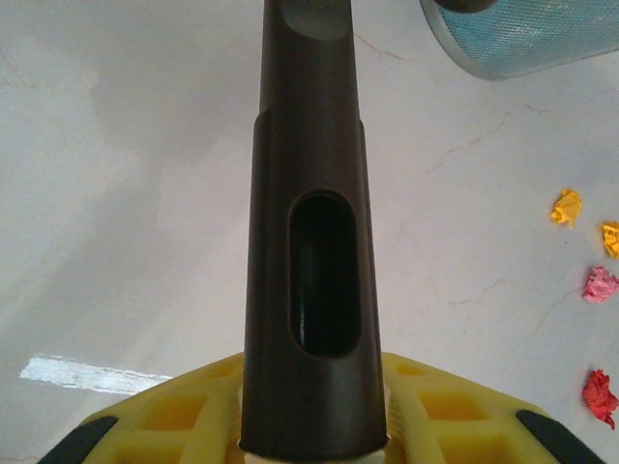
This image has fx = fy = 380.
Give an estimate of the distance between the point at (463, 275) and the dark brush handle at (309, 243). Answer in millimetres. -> approximately 379 millimetres
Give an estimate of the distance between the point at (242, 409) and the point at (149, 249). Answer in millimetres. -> approximately 230 millimetres
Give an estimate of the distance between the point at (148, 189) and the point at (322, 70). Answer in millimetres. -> approximately 224 millimetres
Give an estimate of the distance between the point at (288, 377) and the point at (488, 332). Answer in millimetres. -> approximately 443 millimetres
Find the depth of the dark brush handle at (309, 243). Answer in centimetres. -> approximately 8.0 centimetres
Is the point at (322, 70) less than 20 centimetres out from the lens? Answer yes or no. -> yes
